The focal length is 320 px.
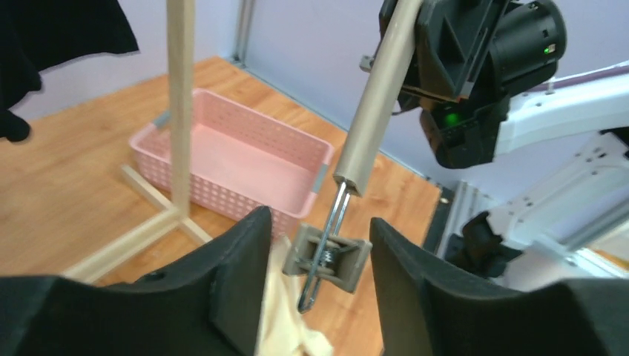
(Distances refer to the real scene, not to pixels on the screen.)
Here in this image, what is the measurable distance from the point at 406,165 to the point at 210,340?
835 millimetres

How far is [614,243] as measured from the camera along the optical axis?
154.0 cm

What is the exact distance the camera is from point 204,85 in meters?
0.78

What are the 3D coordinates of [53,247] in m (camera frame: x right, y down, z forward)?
(-0.359, 0.089, 0.427)

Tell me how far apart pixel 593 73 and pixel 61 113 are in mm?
800

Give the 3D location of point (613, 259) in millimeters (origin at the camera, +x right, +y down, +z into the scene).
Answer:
(1464, 392, 1578)

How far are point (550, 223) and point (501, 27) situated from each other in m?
0.32

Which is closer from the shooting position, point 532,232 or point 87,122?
point 532,232

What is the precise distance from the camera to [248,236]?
0.11 metres

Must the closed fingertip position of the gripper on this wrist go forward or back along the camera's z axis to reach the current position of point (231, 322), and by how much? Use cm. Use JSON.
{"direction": "back", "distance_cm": 5.7}

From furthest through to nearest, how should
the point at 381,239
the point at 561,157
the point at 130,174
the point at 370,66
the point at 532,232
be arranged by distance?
1. the point at 561,157
2. the point at 130,174
3. the point at 532,232
4. the point at 370,66
5. the point at 381,239

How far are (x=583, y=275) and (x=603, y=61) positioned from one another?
0.47 metres

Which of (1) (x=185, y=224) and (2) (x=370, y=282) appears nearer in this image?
(1) (x=185, y=224)

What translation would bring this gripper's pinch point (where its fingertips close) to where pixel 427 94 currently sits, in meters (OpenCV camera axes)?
(0.071, -0.076, 0.061)

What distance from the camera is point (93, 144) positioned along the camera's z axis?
558 mm

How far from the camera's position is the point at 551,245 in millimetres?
762

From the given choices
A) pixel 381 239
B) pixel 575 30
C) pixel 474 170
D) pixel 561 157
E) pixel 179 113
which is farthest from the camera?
pixel 474 170

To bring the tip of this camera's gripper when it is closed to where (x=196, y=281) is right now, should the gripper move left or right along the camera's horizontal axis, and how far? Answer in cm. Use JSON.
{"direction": "left", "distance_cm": 2.7}

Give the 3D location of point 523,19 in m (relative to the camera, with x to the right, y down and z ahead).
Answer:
(0.168, -0.134, 0.261)

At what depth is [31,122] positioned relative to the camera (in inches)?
21.68

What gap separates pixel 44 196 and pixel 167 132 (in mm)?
199

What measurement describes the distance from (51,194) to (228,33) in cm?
60.8

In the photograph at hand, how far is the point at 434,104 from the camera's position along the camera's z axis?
314 millimetres

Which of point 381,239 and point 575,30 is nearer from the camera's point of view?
point 381,239

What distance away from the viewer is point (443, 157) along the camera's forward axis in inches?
13.07

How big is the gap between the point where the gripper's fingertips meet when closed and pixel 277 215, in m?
0.35

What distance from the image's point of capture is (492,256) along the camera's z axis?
50.3 cm
